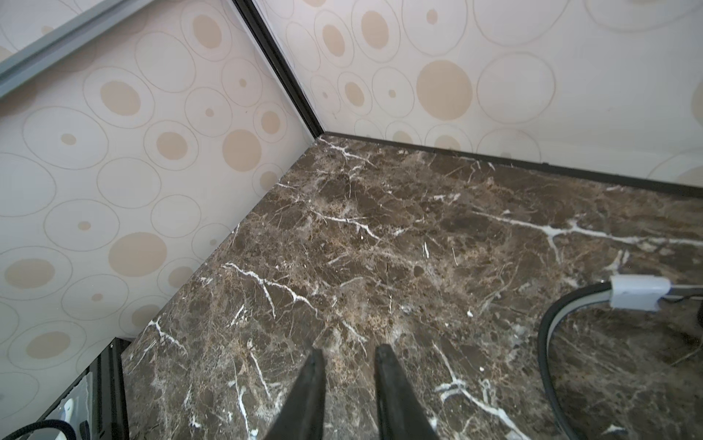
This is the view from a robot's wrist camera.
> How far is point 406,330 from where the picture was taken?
12.9 in, roughly.
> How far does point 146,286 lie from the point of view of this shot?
Depth: 23.8 in.
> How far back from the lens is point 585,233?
Maybe 12.1 in.
